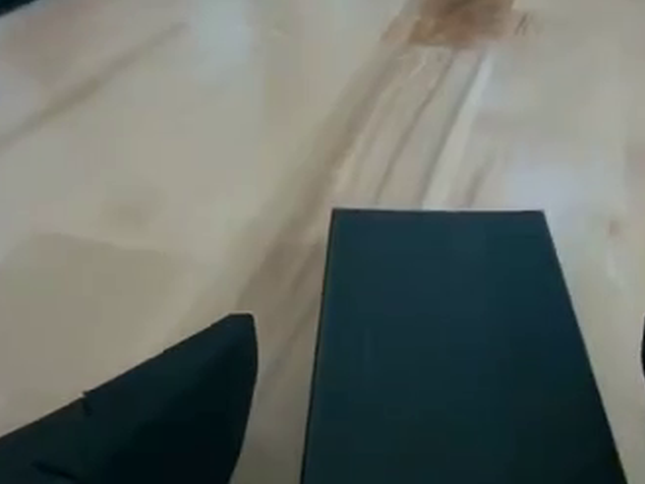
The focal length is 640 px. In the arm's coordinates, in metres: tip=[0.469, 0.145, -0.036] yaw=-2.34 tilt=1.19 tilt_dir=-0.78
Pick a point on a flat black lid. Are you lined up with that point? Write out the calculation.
Flat black lid: pixel (445, 400)
Going straight down, the gripper lands at: (476, 348)
Offset right in the image ≈ -0.005 m
Offset up in the image ≈ -0.012 m
Image right, in the arm's axes = (cos(yaw), sin(yaw)) = (cos(-2.34), sin(-2.34)) = (-0.696, -0.718)
Image up, in the arm's axes = (-sin(yaw), cos(yaw)) = (0.718, -0.696)
Move = offset right * image right + offset up * image up = -0.005 * (-0.696, -0.718) + (-0.012) * (0.718, -0.696) = (-0.005, 0.012) m
Goal = tip + move = (0.469, 0.145) + (-0.005, 0.012) = (0.464, 0.157) m
Length of the move = sqrt((-0.005)^2 + 0.012^2) = 0.013 m
Lined up (within 0.02 m)? 0.013 < 0.02, so yes
